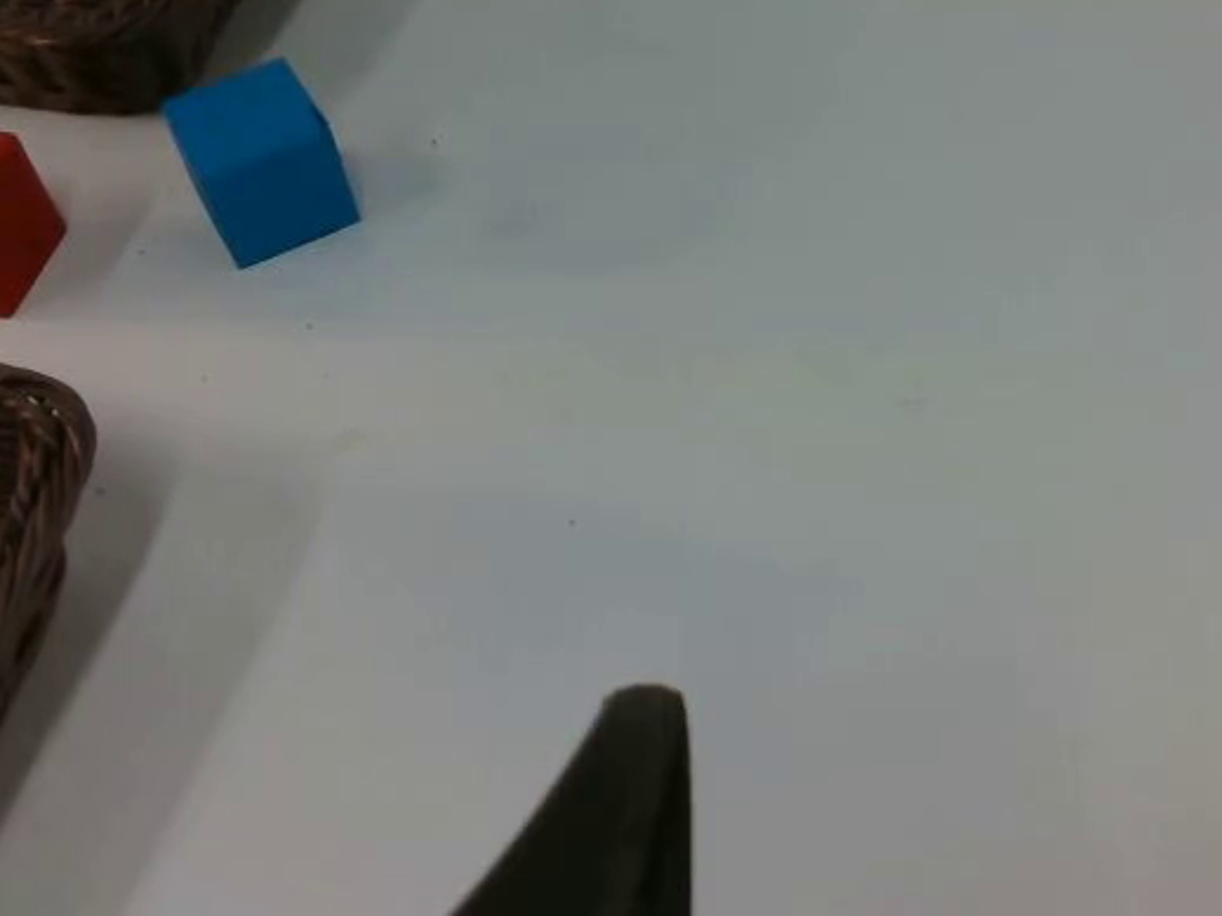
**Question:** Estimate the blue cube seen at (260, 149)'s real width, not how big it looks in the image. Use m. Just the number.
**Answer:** 0.050

